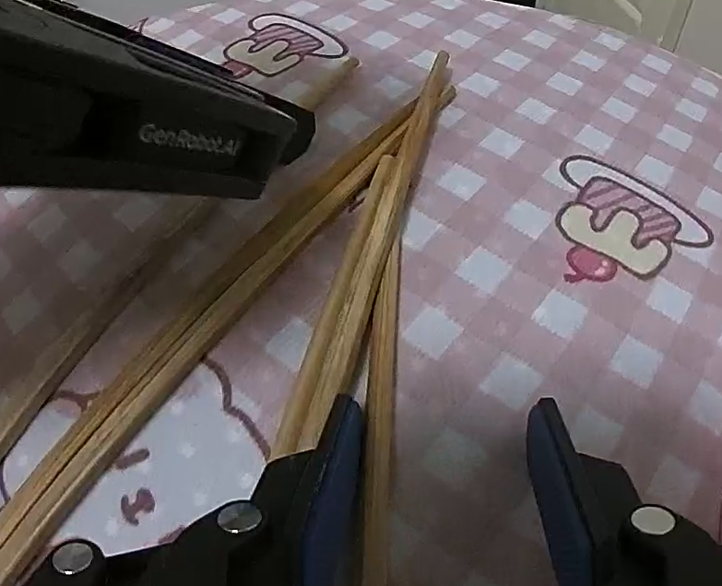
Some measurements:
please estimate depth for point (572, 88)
7.8 inches.
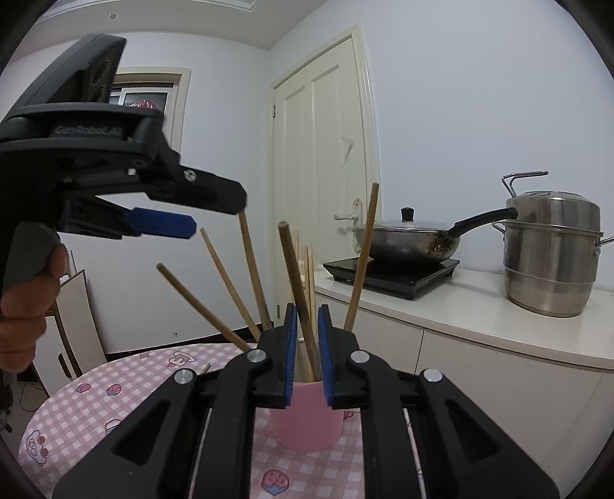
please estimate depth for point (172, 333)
55.3 inches.
